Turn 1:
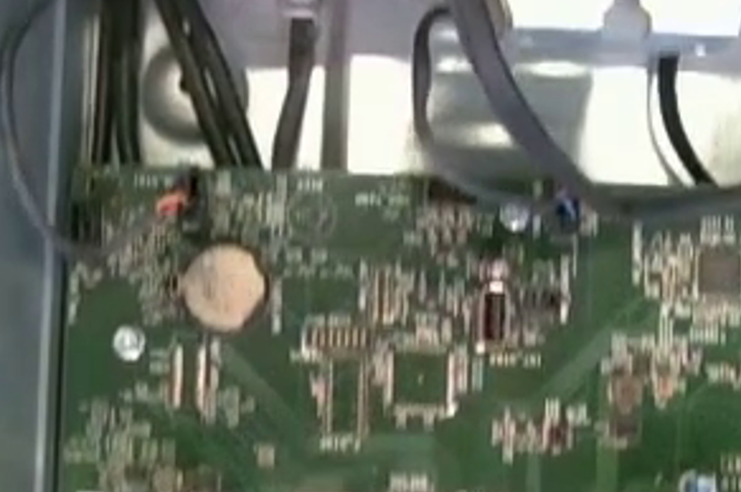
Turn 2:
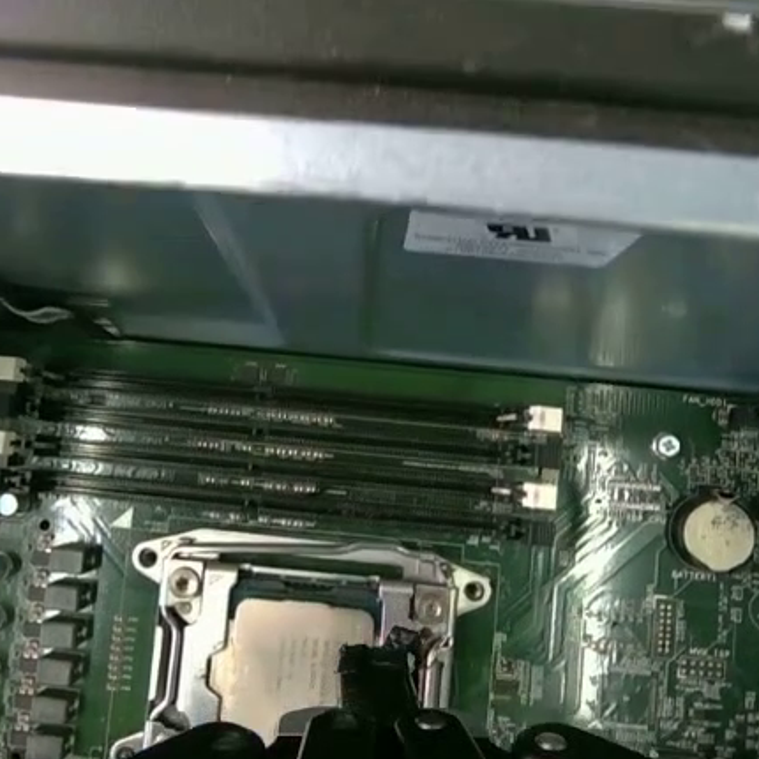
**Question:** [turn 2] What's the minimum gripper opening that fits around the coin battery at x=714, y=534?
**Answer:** It measures about 23 millimeters.

